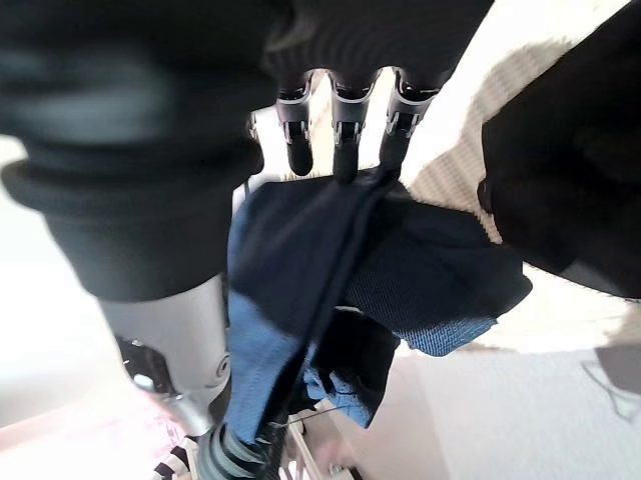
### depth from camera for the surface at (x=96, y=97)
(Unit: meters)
Roughly 0.047 meters.

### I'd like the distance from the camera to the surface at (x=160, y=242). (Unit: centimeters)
Somewhere near 7.2 centimeters.

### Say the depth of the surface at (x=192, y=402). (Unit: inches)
Roughly 5.5 inches.

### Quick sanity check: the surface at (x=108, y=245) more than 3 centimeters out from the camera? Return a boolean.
True

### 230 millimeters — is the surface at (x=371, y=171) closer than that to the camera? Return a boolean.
True

